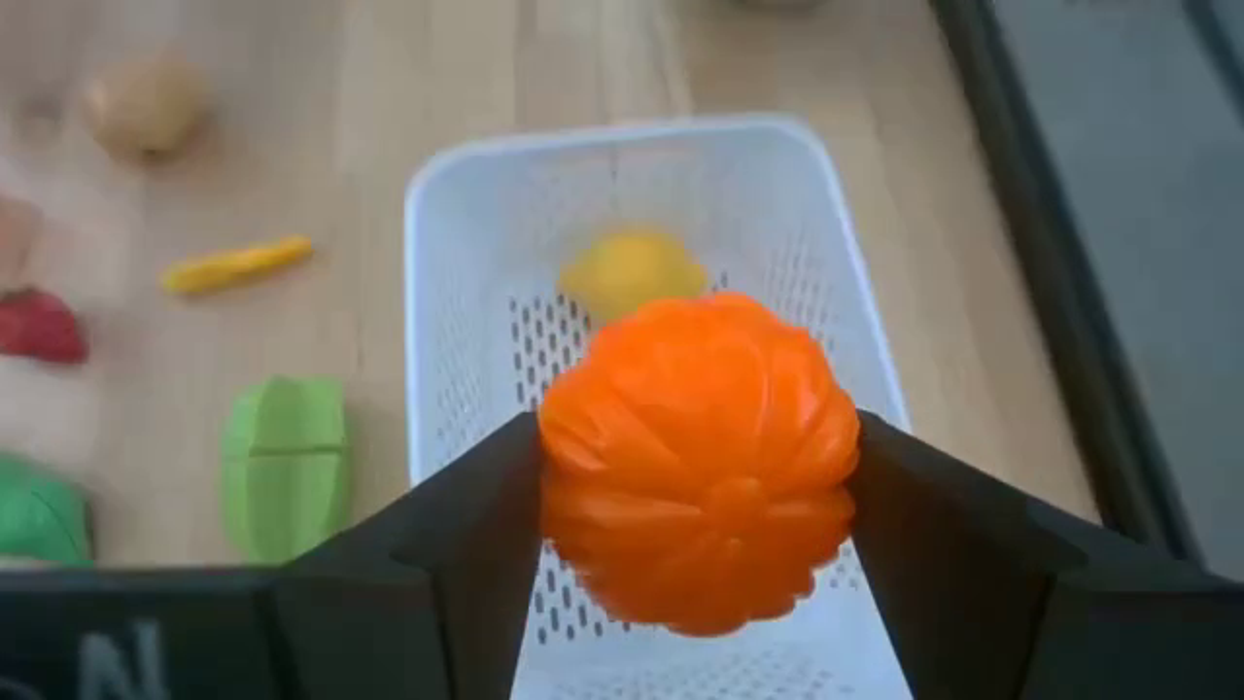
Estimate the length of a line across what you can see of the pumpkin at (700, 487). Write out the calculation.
True span: about 5.1 cm
Opposite edges: (694, 301), (706, 635)
Span in pixels = sqrt((706 - 694)^2 + (635 - 301)^2) = 334 px
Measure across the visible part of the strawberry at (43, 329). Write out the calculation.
True span: about 3.0 cm
Opposite edges: (43, 292), (43, 360)
Span in pixels = 360 - 292 = 68 px
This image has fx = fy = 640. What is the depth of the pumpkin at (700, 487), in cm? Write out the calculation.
Distance = focal length * true span / span in pixels = 640 * 5.1 / 334 = 9.8 cm
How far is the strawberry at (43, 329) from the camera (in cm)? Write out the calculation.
Distance = focal length * true span / span in pixels = 640 * 3.0 / 68 = 28.2 cm
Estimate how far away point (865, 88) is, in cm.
34.7
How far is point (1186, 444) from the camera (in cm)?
27.4
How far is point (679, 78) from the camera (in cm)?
34.6
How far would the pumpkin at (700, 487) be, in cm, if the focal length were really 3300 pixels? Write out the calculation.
Distance = focal length * true span / span in pixels = 3300 * 5.1 / 334 = 50.4 cm
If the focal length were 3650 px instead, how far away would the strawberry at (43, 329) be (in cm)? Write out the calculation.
Distance = focal length * true span / span in pixels = 3650 * 3.0 / 68 = 161.0 cm
